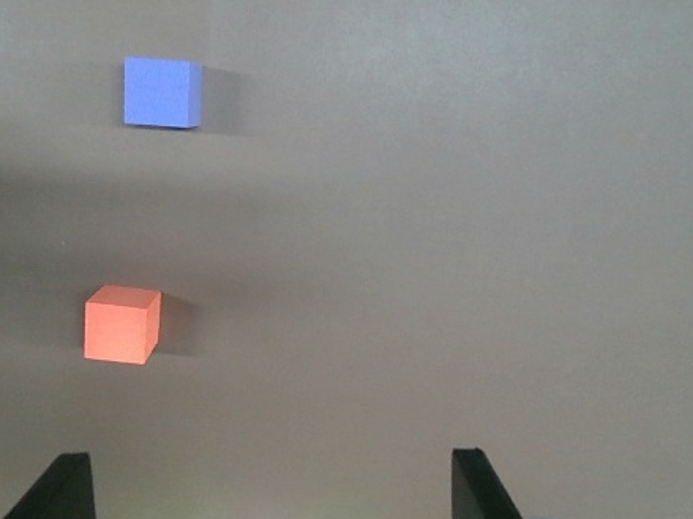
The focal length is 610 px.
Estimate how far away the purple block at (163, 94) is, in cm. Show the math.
True size: about 6.3 cm
Edge pixels: (163, 59), (163, 128)
Size in pixels = 128 - 59 = 69 px
Depth = focal length * true size / size in pixels = 610 * 6.3 / 69 = 55.7 cm
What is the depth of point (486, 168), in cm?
62.6
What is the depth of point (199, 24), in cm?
60.1
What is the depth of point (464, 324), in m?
0.67
